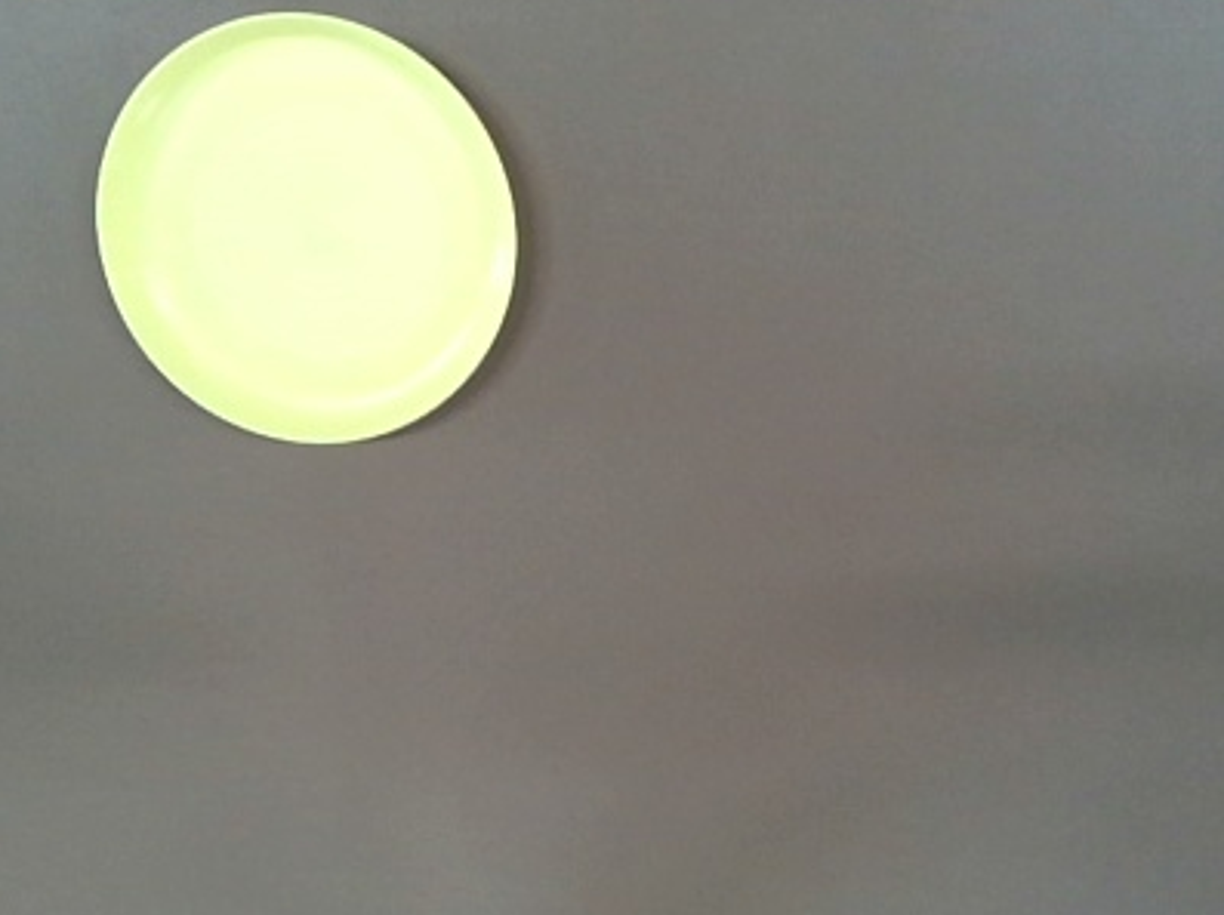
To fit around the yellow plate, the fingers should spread 18.6 cm.
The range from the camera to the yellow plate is 53.5 cm.
